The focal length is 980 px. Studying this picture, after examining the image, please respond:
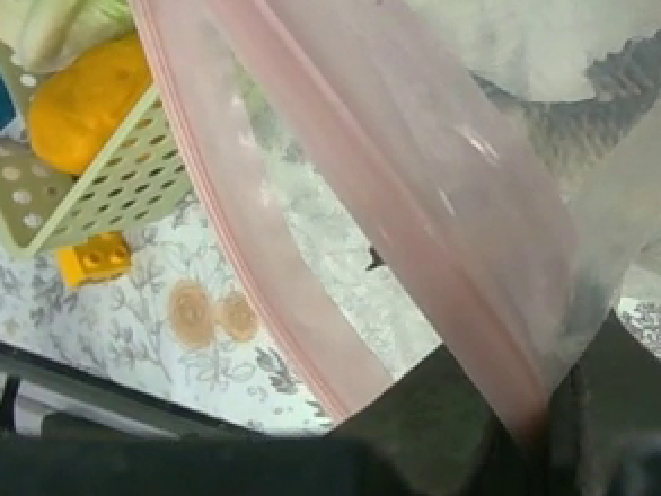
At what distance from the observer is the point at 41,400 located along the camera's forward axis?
0.683m

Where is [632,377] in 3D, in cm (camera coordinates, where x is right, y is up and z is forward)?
(2.9, -1.2, 9.0)

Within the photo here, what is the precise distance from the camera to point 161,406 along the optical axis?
0.614 metres

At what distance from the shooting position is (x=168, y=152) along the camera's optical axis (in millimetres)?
502

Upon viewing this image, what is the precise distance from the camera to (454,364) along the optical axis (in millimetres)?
98

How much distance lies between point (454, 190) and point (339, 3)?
0.94 inches

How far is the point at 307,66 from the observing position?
0.331 feet

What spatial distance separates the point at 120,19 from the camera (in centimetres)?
50.4

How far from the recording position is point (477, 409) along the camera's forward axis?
0.284 feet

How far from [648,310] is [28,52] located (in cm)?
32.3

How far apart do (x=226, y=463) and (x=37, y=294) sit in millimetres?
683

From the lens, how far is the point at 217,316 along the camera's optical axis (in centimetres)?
56.4

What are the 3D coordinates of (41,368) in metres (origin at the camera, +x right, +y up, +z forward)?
(-0.180, -0.075, 0.696)

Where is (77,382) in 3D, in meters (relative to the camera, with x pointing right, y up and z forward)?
(-0.151, -0.081, 0.667)

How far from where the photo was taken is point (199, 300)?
0.574m
